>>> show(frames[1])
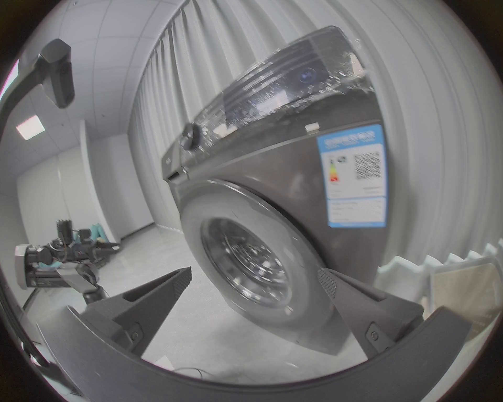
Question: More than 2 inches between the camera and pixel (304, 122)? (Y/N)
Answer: Y

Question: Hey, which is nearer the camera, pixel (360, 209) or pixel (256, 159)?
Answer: Pixel (360, 209)

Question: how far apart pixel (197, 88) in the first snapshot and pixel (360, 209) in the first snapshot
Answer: 50.1 inches

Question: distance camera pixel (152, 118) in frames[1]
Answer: 55.9 inches

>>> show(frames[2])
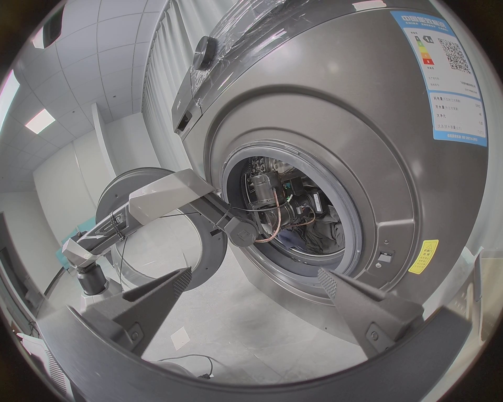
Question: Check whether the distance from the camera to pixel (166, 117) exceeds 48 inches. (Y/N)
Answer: Y

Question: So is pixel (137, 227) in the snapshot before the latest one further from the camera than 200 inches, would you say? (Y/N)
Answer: N

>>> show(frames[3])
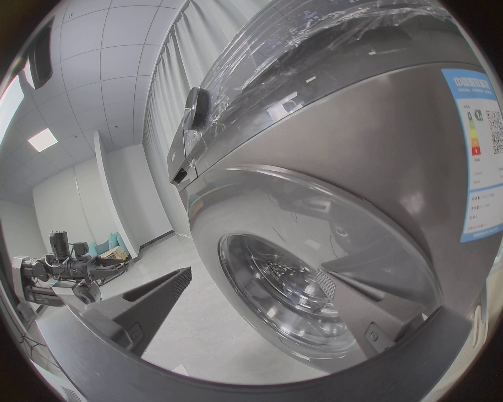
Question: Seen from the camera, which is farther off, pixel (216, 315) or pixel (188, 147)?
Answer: Pixel (216, 315)

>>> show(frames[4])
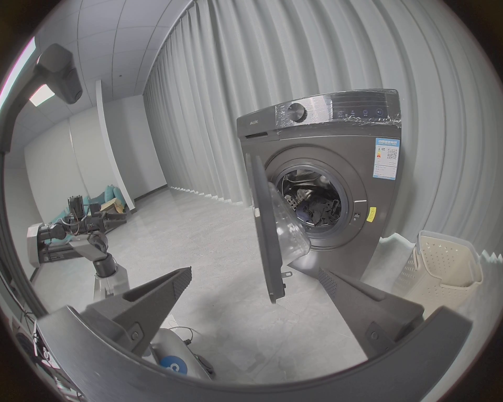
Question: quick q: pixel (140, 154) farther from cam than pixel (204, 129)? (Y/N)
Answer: Y

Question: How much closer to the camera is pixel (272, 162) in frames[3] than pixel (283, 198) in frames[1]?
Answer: 2.5 inches

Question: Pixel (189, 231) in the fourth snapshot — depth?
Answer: 53.5 inches

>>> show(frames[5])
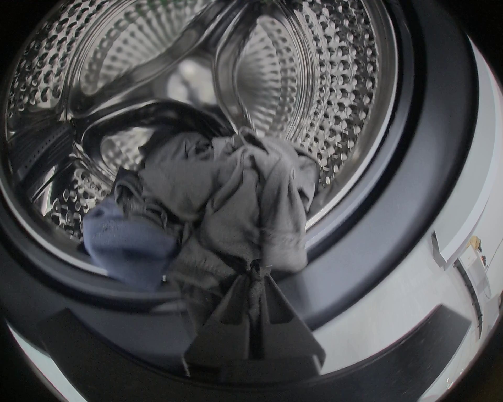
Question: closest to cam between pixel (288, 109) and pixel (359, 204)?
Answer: Pixel (359, 204)

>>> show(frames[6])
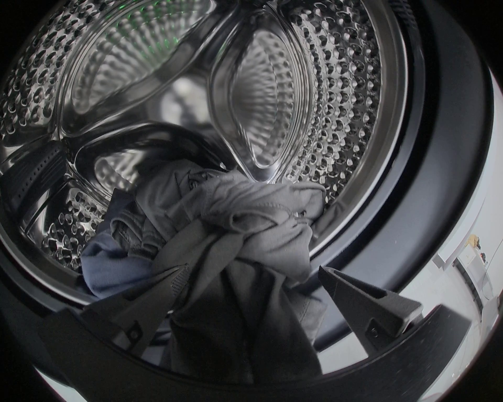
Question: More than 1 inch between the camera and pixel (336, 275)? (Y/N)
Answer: Y

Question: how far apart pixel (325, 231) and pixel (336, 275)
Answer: 1.9 inches

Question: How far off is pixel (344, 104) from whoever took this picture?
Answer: 6.8 inches

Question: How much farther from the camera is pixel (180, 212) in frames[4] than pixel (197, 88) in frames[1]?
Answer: 40.3 inches

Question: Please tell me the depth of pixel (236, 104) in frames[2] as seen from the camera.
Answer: 6.8 inches

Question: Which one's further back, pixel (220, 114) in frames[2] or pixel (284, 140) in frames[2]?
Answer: Pixel (220, 114) in frames[2]

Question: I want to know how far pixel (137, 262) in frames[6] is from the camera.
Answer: 3.7 inches

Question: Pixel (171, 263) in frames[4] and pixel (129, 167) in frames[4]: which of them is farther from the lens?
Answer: Pixel (129, 167) in frames[4]

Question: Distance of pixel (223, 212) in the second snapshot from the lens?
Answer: 9.9 inches

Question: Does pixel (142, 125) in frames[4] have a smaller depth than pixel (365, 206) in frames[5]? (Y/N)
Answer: N

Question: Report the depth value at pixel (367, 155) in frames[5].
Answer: 3.6 inches

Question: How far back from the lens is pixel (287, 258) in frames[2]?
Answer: 14.2 inches

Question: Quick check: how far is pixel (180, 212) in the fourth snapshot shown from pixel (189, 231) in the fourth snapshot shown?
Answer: 25.4 inches

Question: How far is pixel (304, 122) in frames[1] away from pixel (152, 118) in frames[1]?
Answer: 85.3 inches

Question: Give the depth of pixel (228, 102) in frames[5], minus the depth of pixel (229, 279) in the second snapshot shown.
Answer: -20.5 inches

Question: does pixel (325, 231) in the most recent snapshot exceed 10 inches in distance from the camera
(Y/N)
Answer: N

